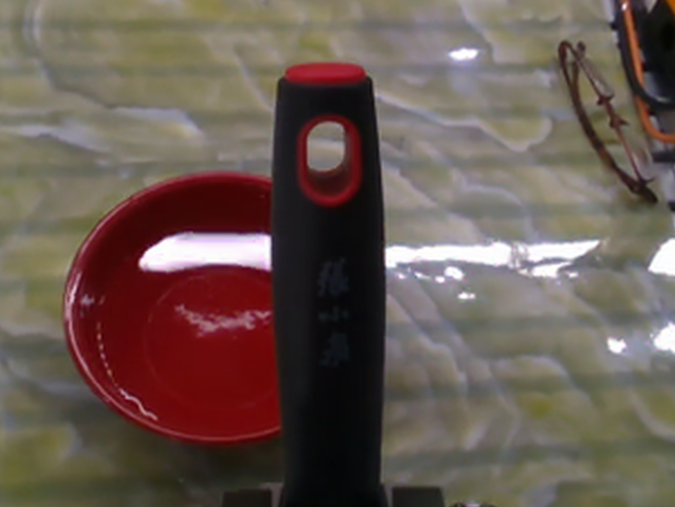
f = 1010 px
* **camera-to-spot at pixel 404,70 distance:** 70 cm.
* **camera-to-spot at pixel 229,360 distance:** 56 cm.
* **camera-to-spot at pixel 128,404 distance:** 51 cm.
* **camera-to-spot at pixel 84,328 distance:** 53 cm.
